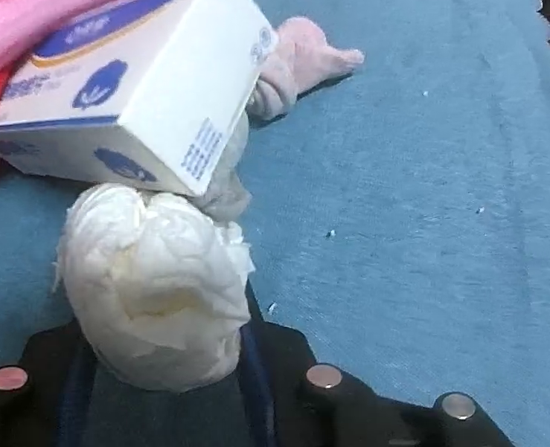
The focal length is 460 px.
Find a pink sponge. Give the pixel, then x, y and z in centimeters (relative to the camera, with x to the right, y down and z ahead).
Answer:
(31, 10), at (-8.0, -7.2, 12.6)

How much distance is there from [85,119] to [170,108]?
2.1 centimetres

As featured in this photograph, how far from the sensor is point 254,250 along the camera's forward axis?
0.158 meters

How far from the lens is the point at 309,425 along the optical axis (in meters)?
0.076

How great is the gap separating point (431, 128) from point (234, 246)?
0.133m

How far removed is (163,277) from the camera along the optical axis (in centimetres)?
8.9

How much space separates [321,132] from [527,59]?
0.536 ft

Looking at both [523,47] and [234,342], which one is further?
[523,47]

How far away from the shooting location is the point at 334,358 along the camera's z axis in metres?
0.139

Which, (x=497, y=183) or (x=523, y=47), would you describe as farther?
(x=523, y=47)

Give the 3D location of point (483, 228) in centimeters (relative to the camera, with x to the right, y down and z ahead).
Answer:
(8.4, 0.4, 16.9)

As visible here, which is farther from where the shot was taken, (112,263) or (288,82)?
(288,82)

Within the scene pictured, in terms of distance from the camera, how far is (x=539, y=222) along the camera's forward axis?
173mm

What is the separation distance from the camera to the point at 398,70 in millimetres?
221

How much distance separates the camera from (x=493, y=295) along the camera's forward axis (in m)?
0.153

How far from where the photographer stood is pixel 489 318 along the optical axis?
14.8 centimetres

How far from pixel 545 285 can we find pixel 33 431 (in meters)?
0.174

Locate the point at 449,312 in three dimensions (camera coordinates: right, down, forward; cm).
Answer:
(6.1, 3.1, 14.9)
